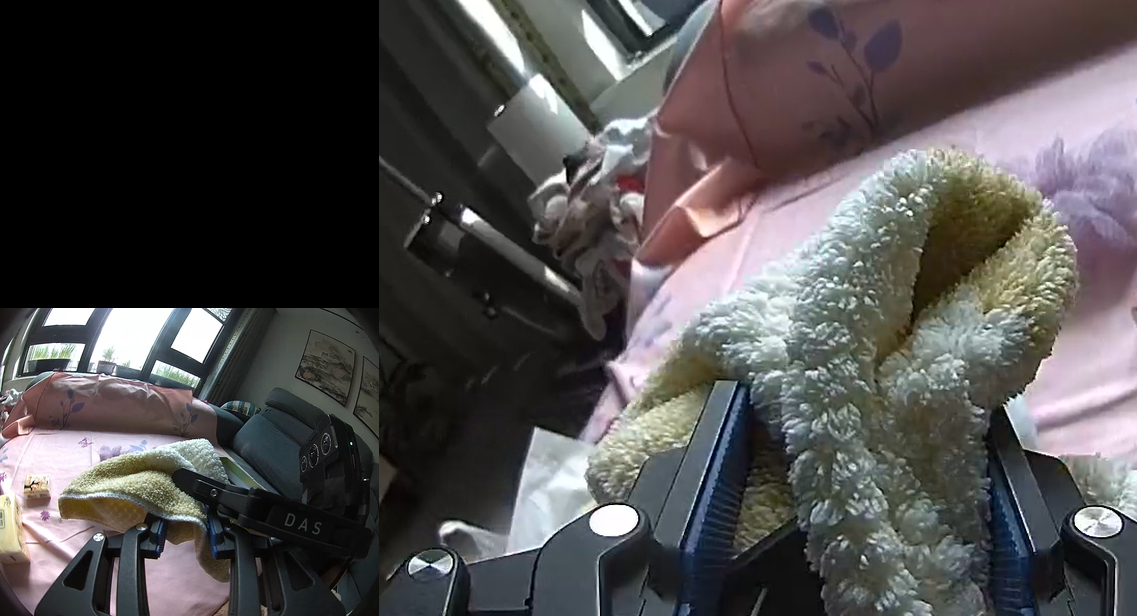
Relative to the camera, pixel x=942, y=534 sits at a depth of ninety-four millimetres.
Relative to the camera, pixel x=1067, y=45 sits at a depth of five hundred fourteen millimetres.
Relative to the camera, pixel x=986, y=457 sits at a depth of ninety-eight millimetres.
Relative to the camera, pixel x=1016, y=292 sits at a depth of one hundred two millimetres.
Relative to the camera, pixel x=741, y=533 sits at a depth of one hundred millimetres.
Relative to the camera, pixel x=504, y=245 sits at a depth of one thousand four hundred seven millimetres.
